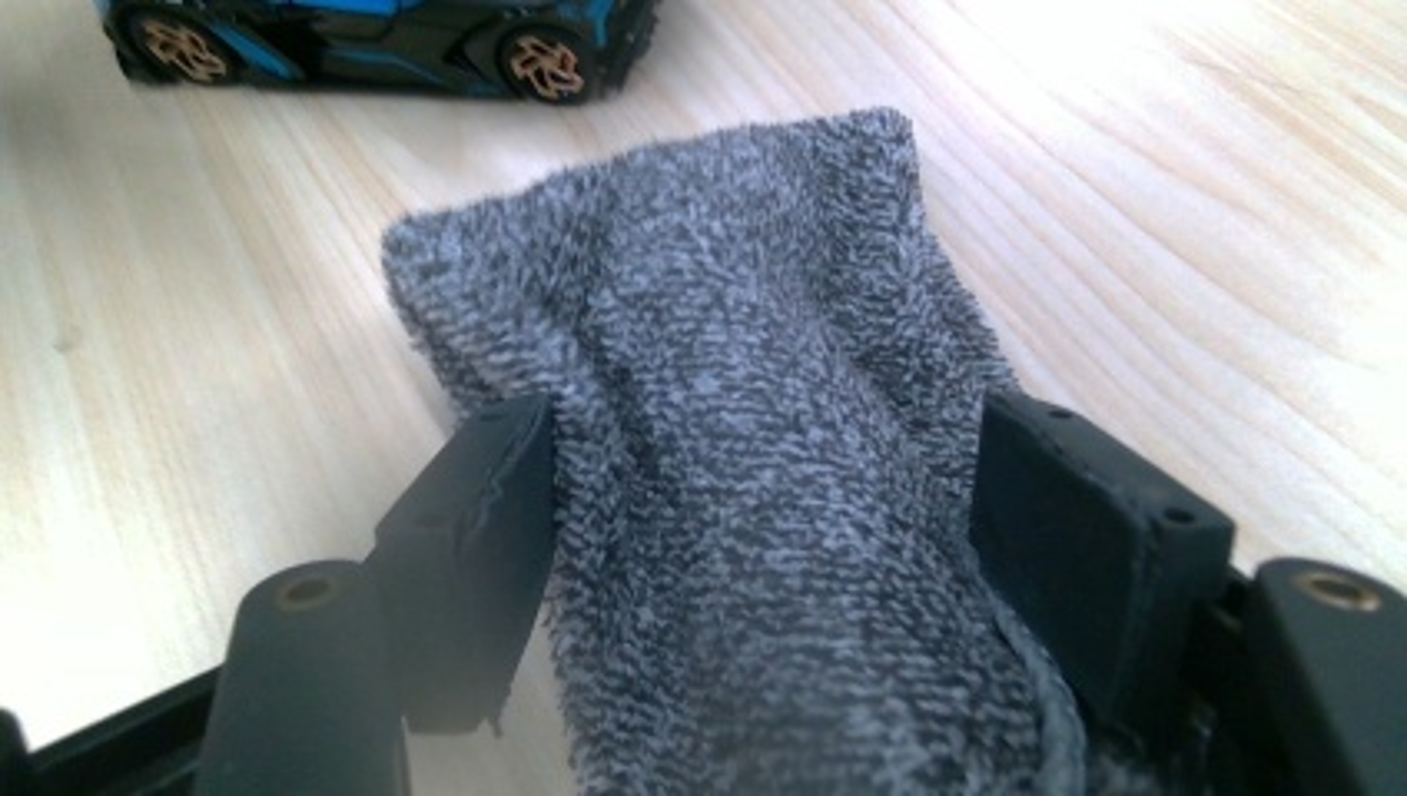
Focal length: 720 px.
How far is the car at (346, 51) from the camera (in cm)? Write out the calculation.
Real span ≈ 12.7 cm
Opposite edges: (117, 51), (642, 51)
Span in the image = 642 - 117 = 525 px
Distance = focal length × real span / span in the image = 720 × 12.7 / 525 = 17.4 cm
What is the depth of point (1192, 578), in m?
0.065
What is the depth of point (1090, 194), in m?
0.159
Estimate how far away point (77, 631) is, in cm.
12.6
